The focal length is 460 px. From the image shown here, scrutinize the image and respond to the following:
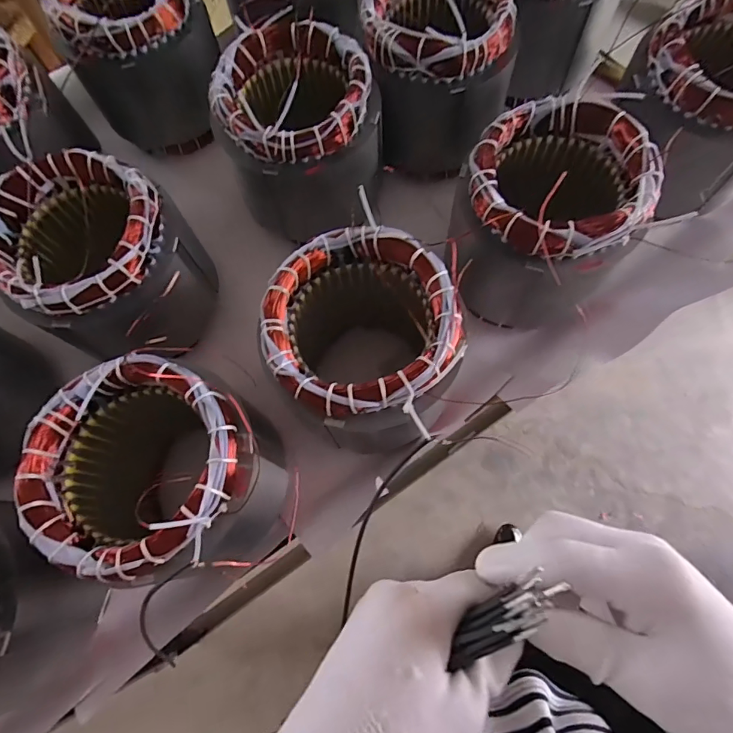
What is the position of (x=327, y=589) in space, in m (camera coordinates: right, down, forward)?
(-0.103, 0.595, 1.236)

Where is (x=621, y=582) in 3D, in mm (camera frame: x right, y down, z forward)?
(102, 86, 185)

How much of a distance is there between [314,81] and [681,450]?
133.8 centimetres

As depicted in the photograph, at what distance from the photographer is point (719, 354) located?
138.8 cm

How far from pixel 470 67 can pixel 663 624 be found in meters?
0.44

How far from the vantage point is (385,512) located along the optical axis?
126.5cm

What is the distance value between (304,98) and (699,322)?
1430 mm

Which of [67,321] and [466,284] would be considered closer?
[67,321]

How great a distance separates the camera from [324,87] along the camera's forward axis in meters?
0.45

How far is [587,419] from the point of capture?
127.1 cm

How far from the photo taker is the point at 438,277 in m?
0.33

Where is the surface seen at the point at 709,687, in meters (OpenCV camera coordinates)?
(0.129, 0.121, 0.174)

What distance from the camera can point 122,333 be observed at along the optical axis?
41.0 centimetres

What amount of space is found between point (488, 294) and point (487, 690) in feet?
1.07

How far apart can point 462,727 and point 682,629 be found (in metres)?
0.09

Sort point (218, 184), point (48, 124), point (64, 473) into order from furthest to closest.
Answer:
point (218, 184)
point (48, 124)
point (64, 473)

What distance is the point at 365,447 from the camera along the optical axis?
0.40 meters

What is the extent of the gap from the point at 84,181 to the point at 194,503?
0.30 metres

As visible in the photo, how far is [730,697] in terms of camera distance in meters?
0.17

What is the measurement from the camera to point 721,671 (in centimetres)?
17.2

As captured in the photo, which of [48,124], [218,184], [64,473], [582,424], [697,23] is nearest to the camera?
[64,473]

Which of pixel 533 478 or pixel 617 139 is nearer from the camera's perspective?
pixel 617 139

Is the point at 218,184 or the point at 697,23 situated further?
the point at 218,184
